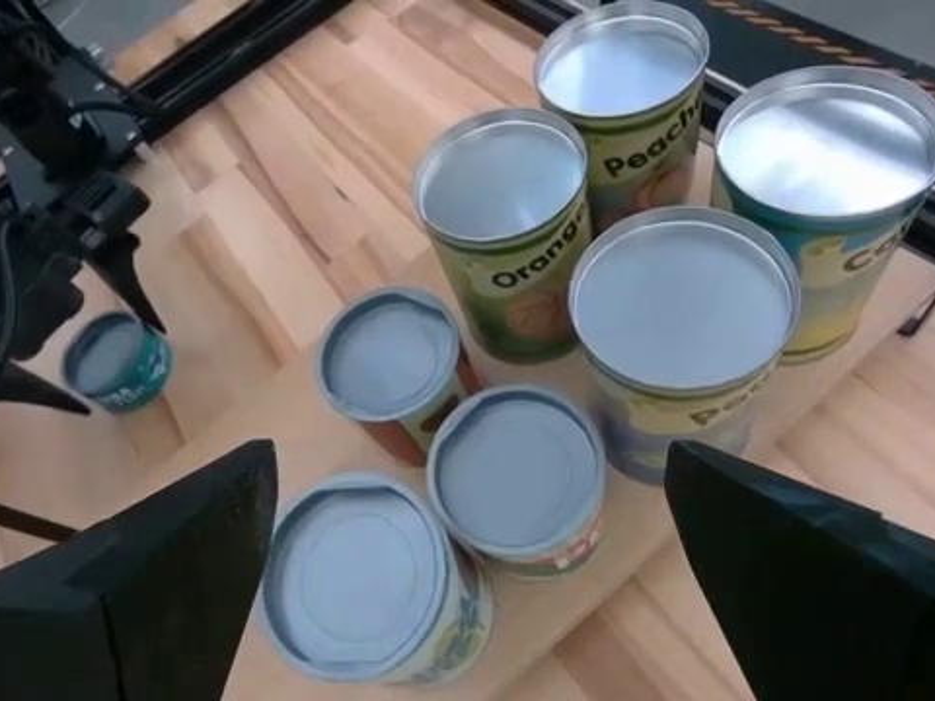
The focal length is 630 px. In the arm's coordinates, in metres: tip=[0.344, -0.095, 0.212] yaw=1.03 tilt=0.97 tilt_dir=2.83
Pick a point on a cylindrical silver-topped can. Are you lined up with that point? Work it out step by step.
Cylindrical silver-topped can: pixel (501, 168)
Spot straight below the gripper: (592, 643)
Offset right in the picture ≈ -0.001 m
Offset up in the picture ≈ 0.153 m
Picture right, in the arm's axes = (cos(yaw), sin(yaw)) = (cos(1.03), sin(1.03)) = (0.515, 0.857)
Picture up, in the arm's axes = (-sin(yaw), cos(yaw)) = (-0.857, 0.515)
Move = offset right × picture right + offset up × picture up = -0.001 × (0.515, 0.857) + 0.153 × (-0.857, 0.515) = (-0.132, 0.078) m
New position = tip + move = (0.344, -0.095) + (-0.132, 0.078) = (0.212, -0.017) m
Length of the move = √((-0.132)² + 0.078²) = 0.153 m
Lined up (within 0.02 m)? 0.153 ≥ 0.02, so no
